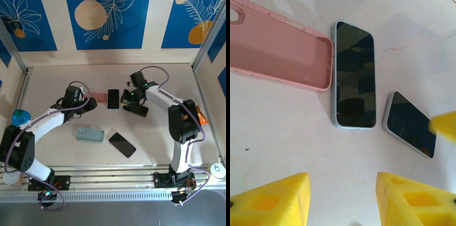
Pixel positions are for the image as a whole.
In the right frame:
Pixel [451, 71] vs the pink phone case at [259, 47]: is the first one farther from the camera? yes
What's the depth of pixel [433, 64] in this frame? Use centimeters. 41.6cm from the camera.
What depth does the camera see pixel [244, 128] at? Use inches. 7.0in from the camera.
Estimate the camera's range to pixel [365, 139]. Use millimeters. About 267mm from the camera.
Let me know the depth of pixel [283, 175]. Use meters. Estimated at 0.193m.
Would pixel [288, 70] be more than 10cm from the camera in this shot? yes
